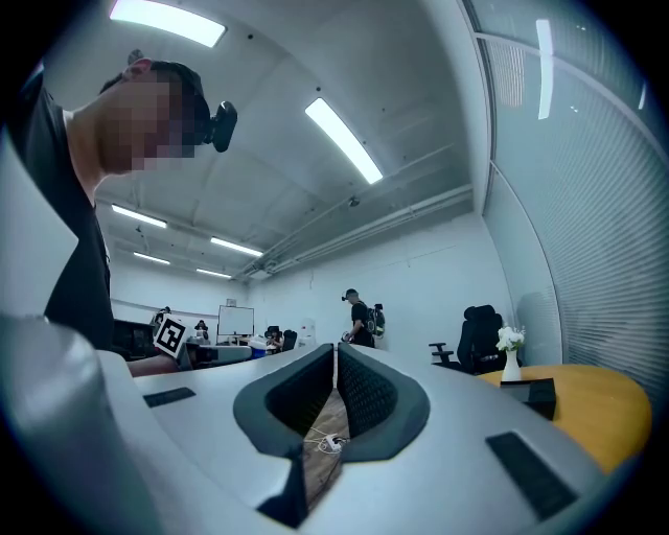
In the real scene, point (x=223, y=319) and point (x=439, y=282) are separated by 544 cm, point to point.
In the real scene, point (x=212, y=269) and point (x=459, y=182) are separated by 727 cm, point to point.
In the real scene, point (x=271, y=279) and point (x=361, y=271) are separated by 364 cm, point to point.
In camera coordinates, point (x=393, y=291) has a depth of 265 cm.
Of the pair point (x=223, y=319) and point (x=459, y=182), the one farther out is point (x=223, y=319).
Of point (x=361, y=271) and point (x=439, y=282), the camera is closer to point (x=439, y=282).
